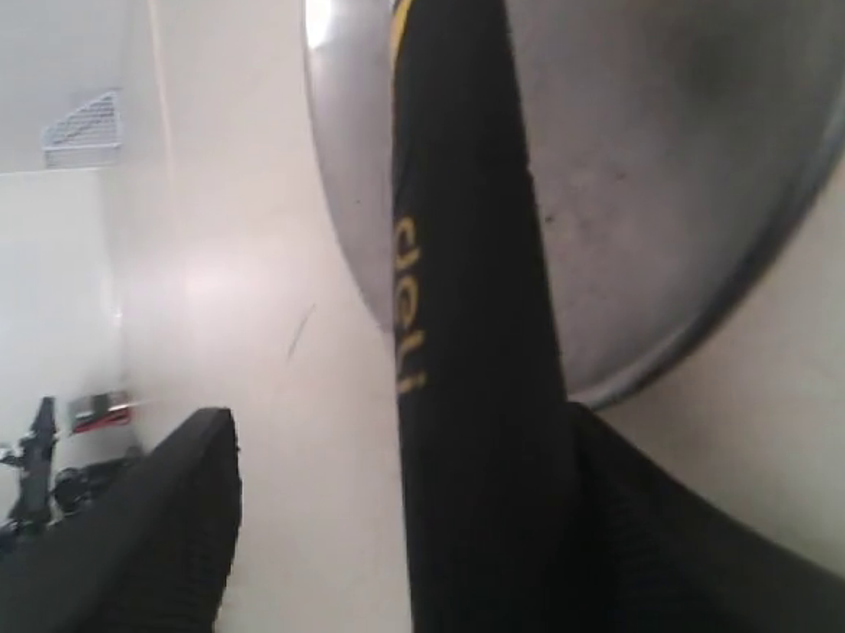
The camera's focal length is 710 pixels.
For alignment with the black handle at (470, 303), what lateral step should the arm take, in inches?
0.4 in to the right, roughly.

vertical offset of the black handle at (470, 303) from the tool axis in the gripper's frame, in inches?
Just 1.5 in up.

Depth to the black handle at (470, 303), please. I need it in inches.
3.5 in or so.

